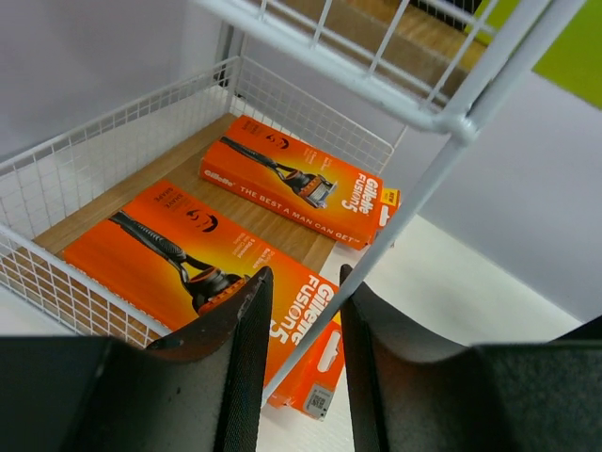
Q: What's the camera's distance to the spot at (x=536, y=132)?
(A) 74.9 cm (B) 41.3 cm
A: B
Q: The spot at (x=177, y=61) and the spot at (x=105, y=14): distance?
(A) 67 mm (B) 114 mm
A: B
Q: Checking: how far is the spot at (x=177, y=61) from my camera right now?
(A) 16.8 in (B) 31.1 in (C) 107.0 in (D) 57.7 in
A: A
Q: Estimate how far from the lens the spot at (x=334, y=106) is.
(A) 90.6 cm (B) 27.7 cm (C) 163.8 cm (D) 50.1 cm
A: D
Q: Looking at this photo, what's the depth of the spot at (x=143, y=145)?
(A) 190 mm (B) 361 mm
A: B
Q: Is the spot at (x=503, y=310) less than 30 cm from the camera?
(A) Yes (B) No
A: B
